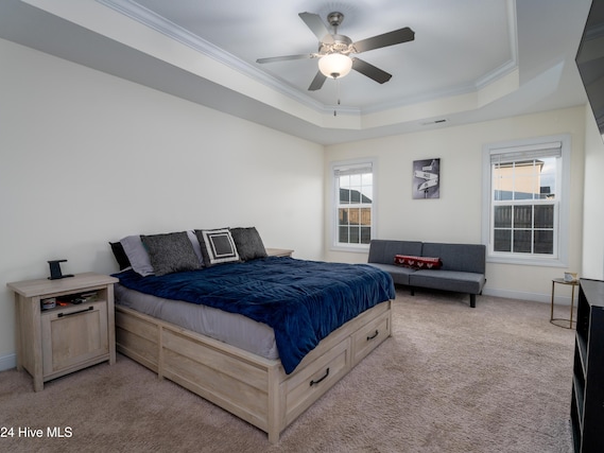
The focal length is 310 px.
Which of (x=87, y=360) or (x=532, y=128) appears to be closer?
(x=87, y=360)

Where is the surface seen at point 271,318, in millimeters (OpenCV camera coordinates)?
(-169, 516, 1726)

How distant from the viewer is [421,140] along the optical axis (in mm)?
4940

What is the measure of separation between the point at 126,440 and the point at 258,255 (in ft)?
7.52

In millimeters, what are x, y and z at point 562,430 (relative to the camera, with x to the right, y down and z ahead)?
(1479, 1158, 1681)

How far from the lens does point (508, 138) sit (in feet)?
13.8

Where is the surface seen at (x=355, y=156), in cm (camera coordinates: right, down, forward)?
(99, -130, 567)

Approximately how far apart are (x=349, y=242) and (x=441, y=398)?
3990mm

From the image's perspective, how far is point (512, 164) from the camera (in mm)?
4279

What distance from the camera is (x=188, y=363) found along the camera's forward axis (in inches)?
84.4

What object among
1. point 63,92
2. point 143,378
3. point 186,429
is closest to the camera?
point 186,429

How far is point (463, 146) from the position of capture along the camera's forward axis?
458cm

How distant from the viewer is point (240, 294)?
80.1 inches

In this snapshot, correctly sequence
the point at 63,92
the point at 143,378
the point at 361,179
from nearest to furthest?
1. the point at 143,378
2. the point at 63,92
3. the point at 361,179

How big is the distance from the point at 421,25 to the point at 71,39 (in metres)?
2.94

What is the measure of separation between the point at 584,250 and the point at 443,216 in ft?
5.74

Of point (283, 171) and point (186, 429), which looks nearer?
point (186, 429)

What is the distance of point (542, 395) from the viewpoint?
79.3 inches

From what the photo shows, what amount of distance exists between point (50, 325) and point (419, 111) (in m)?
4.70

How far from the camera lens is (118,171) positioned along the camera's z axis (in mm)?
3181

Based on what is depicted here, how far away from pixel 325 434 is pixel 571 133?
4.57 metres

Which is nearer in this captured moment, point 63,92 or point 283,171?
point 63,92

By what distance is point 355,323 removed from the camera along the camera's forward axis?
2.43 m
